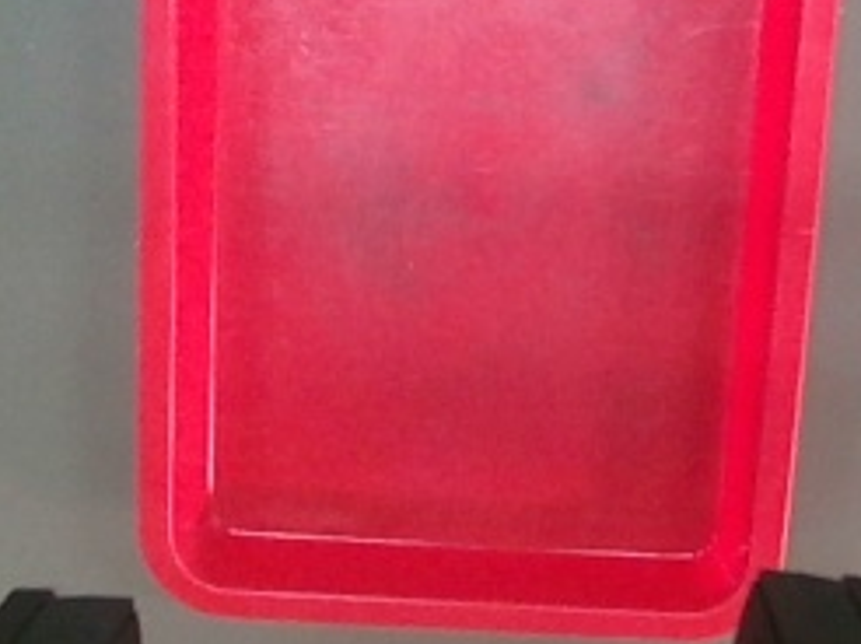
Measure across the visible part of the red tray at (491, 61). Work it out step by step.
True size: about 26.3 cm
Opposite edges: (145, 196), (813, 231)
Size in pixels = sqrt((813 - 145)^2 + (231 - 196)^2) = 669 px
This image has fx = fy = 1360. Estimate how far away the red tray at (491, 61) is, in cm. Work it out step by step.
Distance = focal length * true size / size in pixels = 1360 * 26.3 / 669 = 53.5 cm
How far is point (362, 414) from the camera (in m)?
0.574
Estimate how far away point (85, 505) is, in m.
0.581
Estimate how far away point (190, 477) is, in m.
0.563
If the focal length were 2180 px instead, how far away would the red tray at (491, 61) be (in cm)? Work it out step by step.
Distance = focal length * true size / size in pixels = 2180 * 26.3 / 669 = 85.7 cm
